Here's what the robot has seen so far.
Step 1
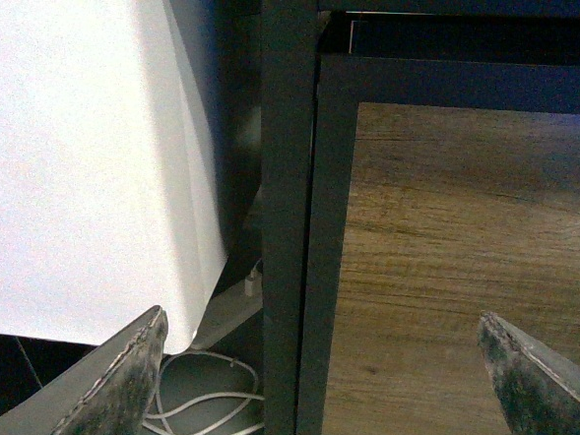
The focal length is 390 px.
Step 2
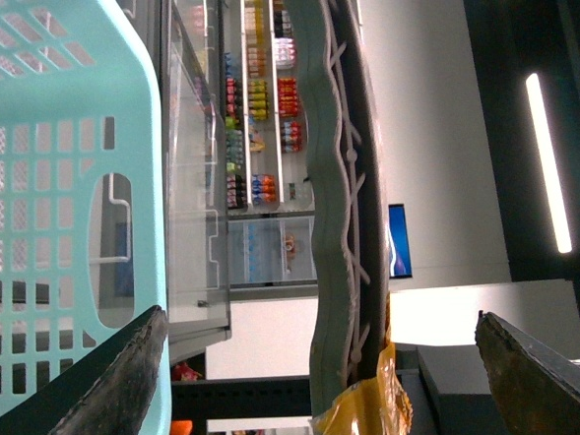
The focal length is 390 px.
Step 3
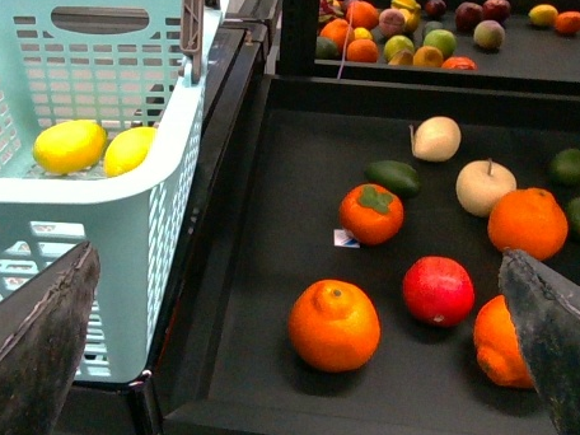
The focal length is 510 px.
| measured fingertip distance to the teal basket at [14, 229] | 19 cm |
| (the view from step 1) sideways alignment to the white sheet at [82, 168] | left 14 cm |
